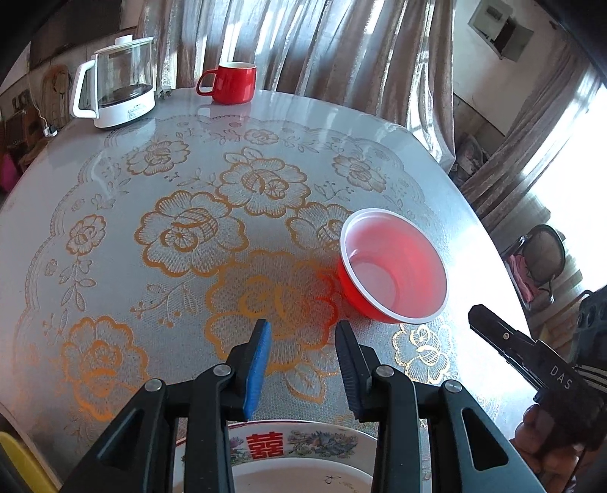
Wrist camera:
Operator: how far away is the red plastic bowl near 394,266 from the camera in this shot
Robot: The camera depth at the red plastic bowl near 394,266 is 233 mm.
Operator: Give the depth of the white plate near 303,445 relative to the camera.
Robot: The distance between the lens and the white plate near 303,445 is 107 mm.
Operator: Is the red mug near 230,83 more remote from the camera than pixel 414,239? (Y/N)
Robot: Y
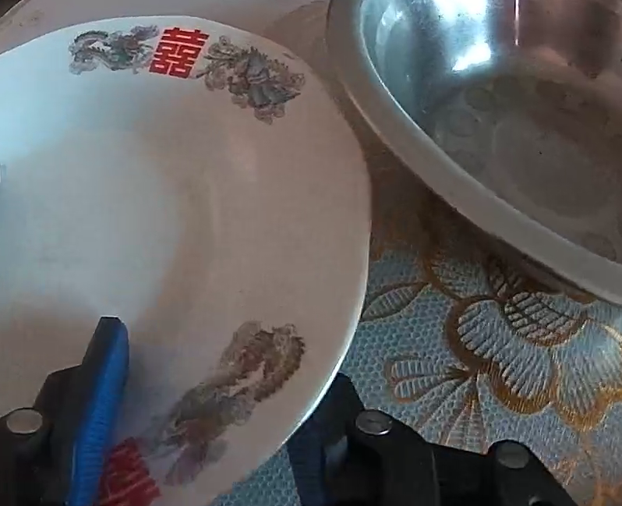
Operator: how far away is pixel 40,1 from the camera in this shot
Robot: The camera depth at pixel 40,1 is 266 mm.
Operator: Give the depth of pixel 397,175 relative to the camera.
Robot: The distance between the lens and pixel 397,175 is 167 mm.
Operator: Is pixel 366,10 more remote from the camera than pixel 143,86? (Y/N)
Robot: N
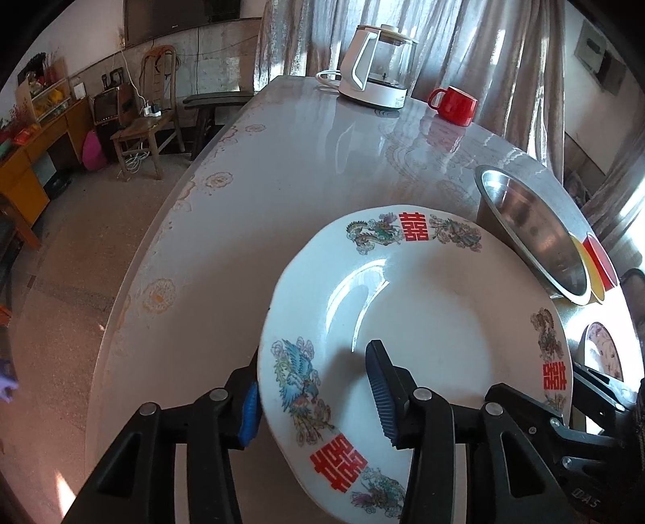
Operator: how far away is the large white plate near 435,315 from the camera in this shot
Robot: The camera depth at the large white plate near 435,315 is 145 mm.
Operator: Give the depth of pixel 316,90 relative to the camera.
Robot: The distance between the lens and pixel 316,90 is 397 mm.
Operator: Is pixel 240,306 more remote from the camera than the red mug near 454,105? (Y/N)
Robot: N
